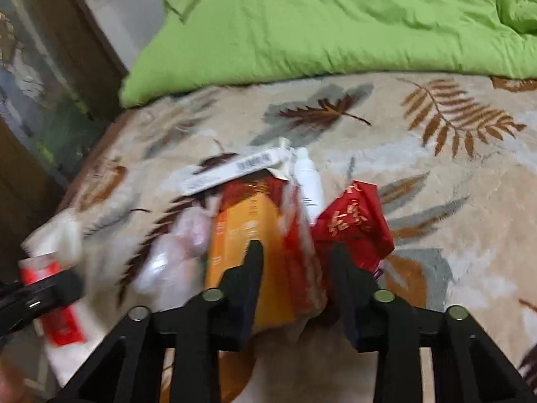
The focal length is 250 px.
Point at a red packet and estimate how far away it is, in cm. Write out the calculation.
Pixel: (355, 223)
Edges: (313, 242), (385, 219)
Apparent span = sqrt((385 - 313)^2 + (242 - 219)^2) = 76 px
Actual span ≈ 4.8 cm
Depth = focal length * actual span / apparent span = 250 * 4.8 / 76 = 15.8 cm
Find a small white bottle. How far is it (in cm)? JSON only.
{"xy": [310, 182], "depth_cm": 20.8}
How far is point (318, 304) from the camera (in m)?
0.139
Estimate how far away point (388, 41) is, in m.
0.312
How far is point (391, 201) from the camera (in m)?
0.197
